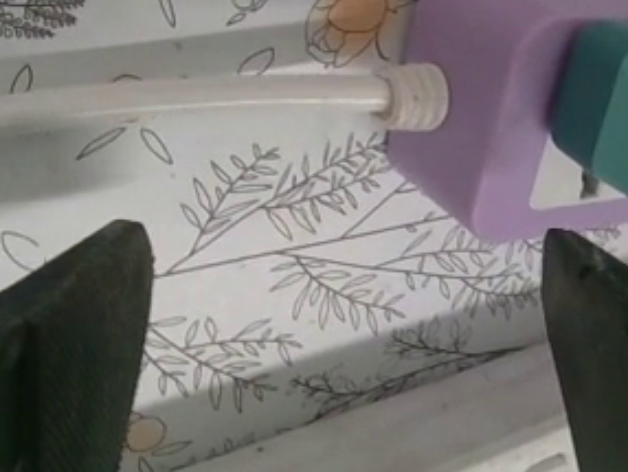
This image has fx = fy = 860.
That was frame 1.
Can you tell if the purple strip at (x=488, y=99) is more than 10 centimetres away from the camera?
yep

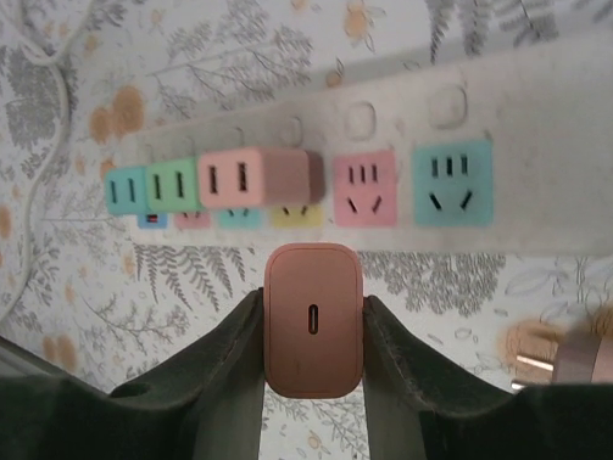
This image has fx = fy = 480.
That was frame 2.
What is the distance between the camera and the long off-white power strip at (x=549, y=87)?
16.9 centimetres

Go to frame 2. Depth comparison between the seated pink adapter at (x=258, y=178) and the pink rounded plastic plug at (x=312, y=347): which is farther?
the seated pink adapter

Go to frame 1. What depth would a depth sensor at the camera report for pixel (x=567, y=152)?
15.9 centimetres

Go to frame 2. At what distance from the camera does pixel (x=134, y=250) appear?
39.8 centimetres

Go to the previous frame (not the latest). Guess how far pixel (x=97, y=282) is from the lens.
12.2 centimetres

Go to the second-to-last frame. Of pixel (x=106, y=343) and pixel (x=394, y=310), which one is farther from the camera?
pixel (x=394, y=310)

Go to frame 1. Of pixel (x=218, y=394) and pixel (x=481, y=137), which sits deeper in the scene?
pixel (x=218, y=394)

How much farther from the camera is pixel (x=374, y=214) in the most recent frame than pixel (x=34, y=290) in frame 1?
10.7 centimetres

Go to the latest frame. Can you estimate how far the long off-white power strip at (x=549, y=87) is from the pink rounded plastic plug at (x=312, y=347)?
12.5 centimetres

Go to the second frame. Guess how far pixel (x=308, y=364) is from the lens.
13.2 centimetres

